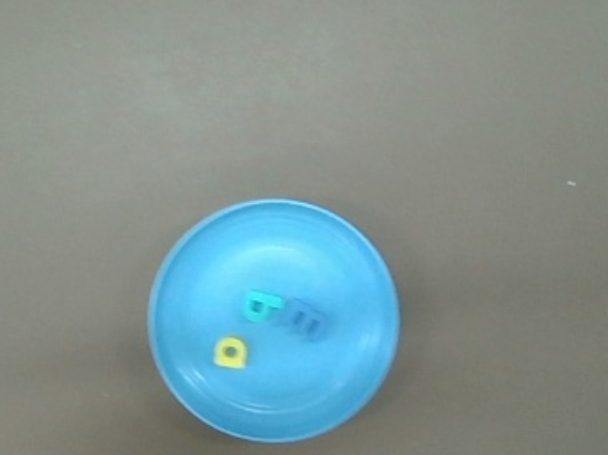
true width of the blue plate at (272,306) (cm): 19.7
